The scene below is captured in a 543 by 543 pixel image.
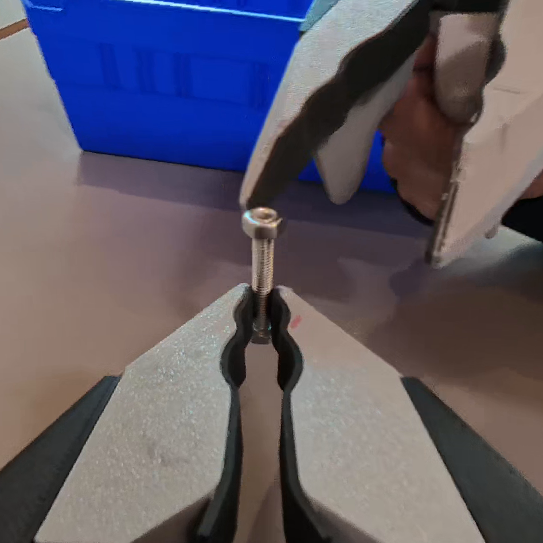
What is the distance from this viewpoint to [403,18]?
153 mm

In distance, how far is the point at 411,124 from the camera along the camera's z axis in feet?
0.665

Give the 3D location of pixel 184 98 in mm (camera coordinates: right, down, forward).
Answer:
(-55, -107, 311)

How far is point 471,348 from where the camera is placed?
9.40 inches

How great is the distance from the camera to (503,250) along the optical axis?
0.994ft

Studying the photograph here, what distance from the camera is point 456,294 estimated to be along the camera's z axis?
0.268 m

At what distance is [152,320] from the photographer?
23.7 cm

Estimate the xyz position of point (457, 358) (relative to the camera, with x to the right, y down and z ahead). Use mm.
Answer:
(95, 46, 233)

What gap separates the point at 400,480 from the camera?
7.0cm

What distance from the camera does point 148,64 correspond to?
29.9 cm

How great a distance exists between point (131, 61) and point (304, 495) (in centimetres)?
29.5

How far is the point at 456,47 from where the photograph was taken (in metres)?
0.181

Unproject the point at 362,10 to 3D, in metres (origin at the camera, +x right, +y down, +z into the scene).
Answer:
(0.029, -0.081, 0.160)
